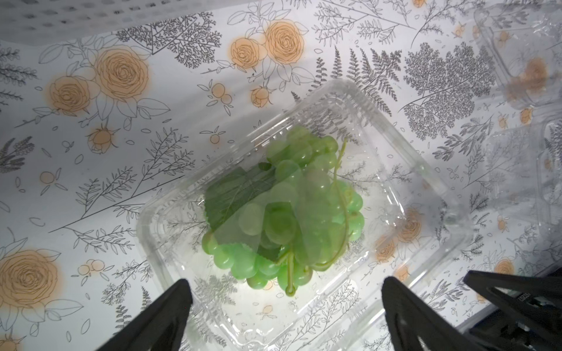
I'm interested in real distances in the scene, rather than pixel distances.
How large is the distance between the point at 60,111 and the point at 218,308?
8.18 inches

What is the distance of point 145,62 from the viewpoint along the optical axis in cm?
16.9

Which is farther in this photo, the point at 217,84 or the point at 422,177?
the point at 422,177

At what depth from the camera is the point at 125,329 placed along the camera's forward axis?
65mm

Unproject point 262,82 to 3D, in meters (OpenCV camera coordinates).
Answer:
(-0.021, -0.084, 0.193)

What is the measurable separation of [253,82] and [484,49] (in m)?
0.303

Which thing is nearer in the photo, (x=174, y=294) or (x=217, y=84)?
(x=174, y=294)

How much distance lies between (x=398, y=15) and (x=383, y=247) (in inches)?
9.87

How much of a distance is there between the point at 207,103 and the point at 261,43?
7.7 cm

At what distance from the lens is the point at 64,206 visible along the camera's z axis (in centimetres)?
16.1

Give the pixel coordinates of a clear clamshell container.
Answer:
(426, 188)

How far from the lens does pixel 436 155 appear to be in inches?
9.63

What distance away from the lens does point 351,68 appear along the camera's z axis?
21.4cm

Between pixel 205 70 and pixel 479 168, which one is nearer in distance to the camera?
pixel 205 70

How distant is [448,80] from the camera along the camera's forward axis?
0.800 feet

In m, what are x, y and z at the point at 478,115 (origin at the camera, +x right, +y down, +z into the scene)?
(0.253, -0.072, 0.257)

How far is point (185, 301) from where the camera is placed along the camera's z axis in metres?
0.091

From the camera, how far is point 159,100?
17.3 centimetres
